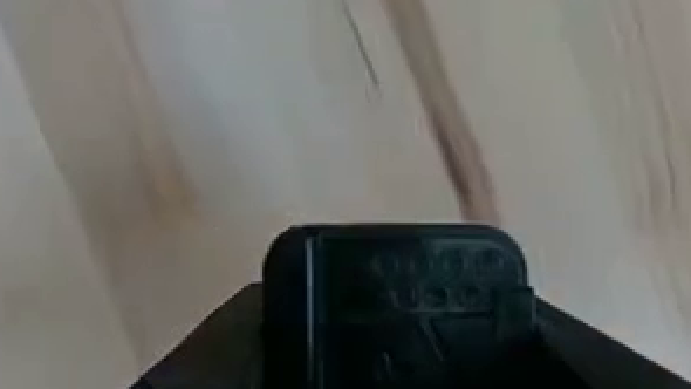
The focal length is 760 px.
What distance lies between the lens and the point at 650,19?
0.213 meters

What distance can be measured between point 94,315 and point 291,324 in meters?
0.110

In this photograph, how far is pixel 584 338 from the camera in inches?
3.40

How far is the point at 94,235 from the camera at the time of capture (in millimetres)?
180

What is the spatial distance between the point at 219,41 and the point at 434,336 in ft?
0.398

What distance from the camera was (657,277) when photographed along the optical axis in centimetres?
21.4

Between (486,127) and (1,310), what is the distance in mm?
130

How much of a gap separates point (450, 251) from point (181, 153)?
112 mm

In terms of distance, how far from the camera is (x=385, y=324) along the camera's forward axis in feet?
0.280

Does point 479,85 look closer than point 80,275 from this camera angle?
No

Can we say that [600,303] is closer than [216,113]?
No

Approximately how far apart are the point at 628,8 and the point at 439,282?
15.5 centimetres

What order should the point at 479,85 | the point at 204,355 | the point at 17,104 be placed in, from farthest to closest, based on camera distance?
the point at 479,85 → the point at 17,104 → the point at 204,355

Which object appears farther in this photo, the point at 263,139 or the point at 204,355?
the point at 263,139

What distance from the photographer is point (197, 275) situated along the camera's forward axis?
0.186m

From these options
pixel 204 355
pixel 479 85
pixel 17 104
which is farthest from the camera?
pixel 479 85

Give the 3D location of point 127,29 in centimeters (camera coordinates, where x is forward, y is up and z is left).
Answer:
(18.2, 4.0, 5.3)

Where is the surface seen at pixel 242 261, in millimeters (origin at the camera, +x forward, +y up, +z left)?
(188, -17, 26)

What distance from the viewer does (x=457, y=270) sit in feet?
0.286

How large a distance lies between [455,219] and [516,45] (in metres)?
0.049

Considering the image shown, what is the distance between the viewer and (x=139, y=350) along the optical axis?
183 millimetres

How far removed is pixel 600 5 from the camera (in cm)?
21.0

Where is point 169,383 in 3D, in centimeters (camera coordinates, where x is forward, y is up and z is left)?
(7.3, -1.8, 1.7)
